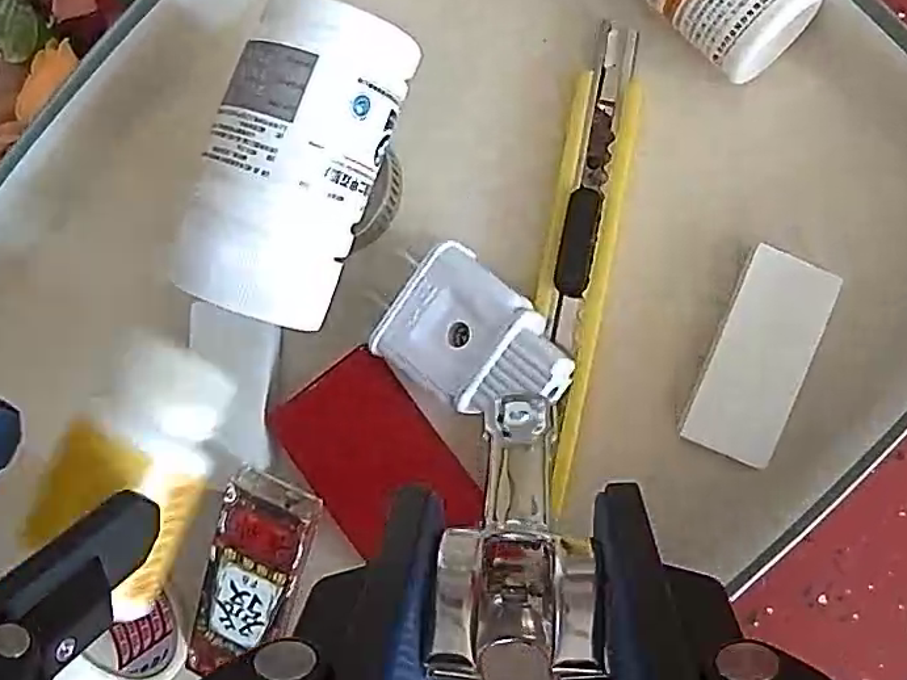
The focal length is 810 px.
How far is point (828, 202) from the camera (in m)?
0.193
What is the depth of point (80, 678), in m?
0.160
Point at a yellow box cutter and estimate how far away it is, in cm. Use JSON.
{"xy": [597, 179], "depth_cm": 19.4}
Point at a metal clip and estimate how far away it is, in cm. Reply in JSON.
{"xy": [519, 559], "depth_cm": 11.4}
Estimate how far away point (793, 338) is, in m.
0.184
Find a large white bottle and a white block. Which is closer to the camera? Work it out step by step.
Large white bottle: pixel (302, 152), depth ≈ 16.0 cm
White block: pixel (761, 356), depth ≈ 18.5 cm
Depths: 16.0 < 18.5
Answer: large white bottle
